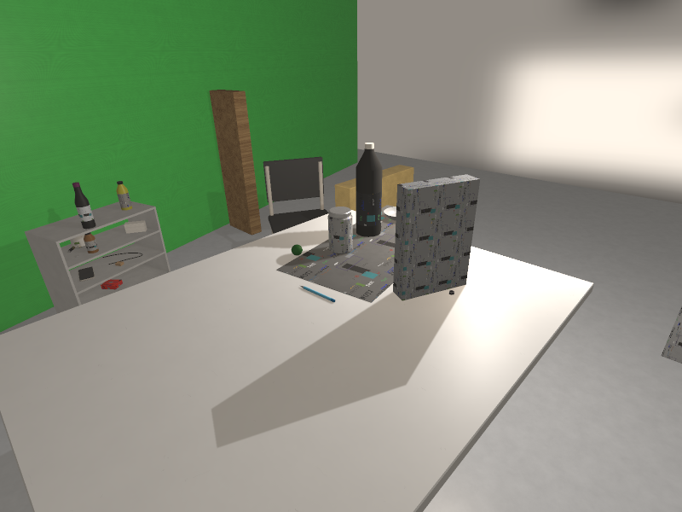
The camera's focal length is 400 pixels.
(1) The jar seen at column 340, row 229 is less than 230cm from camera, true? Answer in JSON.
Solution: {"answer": true}
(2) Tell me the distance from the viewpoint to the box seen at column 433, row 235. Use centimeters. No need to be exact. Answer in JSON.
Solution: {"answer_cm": 98}
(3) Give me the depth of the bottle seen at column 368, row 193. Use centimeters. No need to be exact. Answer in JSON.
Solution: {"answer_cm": 133}
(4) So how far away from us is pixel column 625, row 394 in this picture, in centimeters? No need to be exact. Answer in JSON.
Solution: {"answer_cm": 194}
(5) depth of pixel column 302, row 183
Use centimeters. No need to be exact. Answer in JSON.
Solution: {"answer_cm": 291}
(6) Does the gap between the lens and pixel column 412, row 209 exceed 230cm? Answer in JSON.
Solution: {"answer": false}
